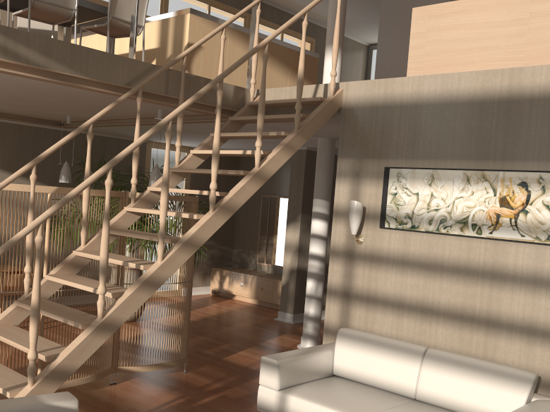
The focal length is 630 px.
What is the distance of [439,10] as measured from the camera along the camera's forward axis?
16.4 ft

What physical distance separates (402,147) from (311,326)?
2855 mm

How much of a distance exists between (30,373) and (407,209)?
2.93 metres

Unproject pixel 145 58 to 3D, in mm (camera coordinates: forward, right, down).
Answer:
(7197, -1478, -1688)

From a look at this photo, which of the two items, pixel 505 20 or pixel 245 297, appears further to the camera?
pixel 245 297

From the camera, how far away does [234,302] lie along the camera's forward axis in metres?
9.83

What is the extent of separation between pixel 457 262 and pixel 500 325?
0.53 meters

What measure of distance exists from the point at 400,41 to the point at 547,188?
549cm

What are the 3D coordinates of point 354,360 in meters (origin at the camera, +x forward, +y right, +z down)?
(4.54, 0.58, 1.13)

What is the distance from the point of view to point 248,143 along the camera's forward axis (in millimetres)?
8559

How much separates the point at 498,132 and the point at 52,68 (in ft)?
10.5

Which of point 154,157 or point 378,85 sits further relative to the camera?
point 154,157

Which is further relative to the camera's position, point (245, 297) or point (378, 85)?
point (245, 297)

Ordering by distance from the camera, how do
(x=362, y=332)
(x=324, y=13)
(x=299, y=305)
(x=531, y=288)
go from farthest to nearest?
(x=324, y=13)
(x=299, y=305)
(x=362, y=332)
(x=531, y=288)

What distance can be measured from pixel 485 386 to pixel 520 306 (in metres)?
0.67

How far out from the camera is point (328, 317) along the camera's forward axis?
17.5 feet

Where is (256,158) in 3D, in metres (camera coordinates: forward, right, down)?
(4.64, -0.14, -0.35)

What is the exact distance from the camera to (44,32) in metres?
6.86

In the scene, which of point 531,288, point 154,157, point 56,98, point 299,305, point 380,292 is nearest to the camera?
point 531,288

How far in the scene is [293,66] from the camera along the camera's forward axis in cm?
801

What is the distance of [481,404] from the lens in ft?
12.8

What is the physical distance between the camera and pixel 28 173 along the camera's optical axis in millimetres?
8027

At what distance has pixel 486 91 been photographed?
450cm
